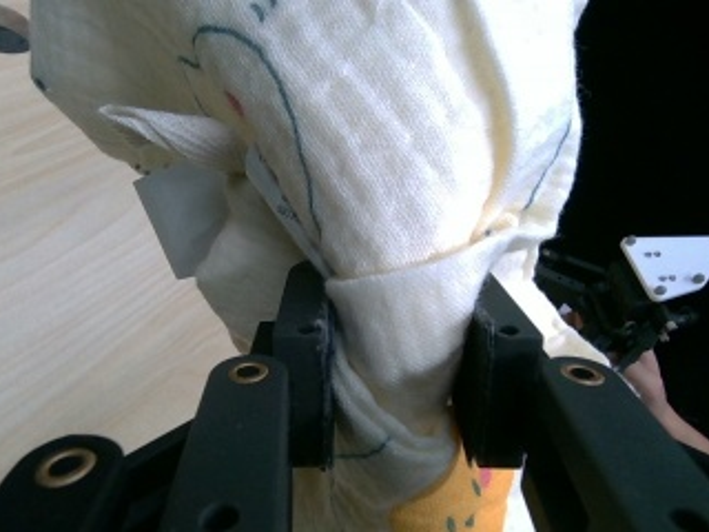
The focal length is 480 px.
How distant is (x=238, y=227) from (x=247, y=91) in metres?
0.038

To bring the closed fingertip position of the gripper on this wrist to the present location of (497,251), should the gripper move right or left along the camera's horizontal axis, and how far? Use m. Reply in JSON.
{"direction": "right", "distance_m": 0.019}

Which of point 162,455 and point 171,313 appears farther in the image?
point 171,313

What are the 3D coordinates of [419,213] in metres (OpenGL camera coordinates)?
(0.010, 0.008, -0.078)

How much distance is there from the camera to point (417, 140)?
76 mm

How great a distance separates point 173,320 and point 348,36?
0.258 metres

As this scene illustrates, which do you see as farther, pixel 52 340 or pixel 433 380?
pixel 52 340

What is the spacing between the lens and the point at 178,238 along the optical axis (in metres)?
0.122

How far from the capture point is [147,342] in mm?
280

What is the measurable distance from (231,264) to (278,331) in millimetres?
39

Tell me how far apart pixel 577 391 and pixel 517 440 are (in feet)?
0.060

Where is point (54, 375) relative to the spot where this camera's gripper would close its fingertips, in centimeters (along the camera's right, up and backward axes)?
(-16.4, -5.0, -13.2)

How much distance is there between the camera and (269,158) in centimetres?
8.2

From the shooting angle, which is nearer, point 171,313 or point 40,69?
point 40,69

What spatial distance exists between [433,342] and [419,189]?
0.026m

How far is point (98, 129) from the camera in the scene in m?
0.118

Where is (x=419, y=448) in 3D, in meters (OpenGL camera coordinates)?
(0.012, -0.033, -0.088)

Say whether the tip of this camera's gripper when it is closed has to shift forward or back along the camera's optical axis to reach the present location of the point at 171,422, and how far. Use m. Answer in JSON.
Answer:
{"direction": "forward", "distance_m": 0.152}

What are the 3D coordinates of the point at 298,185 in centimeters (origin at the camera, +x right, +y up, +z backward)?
(-0.9, 1.3, -8.0)

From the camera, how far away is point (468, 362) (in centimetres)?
8.4

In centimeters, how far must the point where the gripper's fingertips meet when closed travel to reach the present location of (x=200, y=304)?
22.6

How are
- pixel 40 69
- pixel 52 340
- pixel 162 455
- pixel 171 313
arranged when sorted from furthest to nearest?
1. pixel 171 313
2. pixel 52 340
3. pixel 40 69
4. pixel 162 455

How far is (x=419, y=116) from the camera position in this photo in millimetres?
75

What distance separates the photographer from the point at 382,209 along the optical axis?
0.254ft

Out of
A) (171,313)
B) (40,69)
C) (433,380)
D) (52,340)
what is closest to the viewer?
(433,380)

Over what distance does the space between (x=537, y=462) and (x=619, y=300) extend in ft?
1.156

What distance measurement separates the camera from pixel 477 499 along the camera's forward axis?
92 millimetres
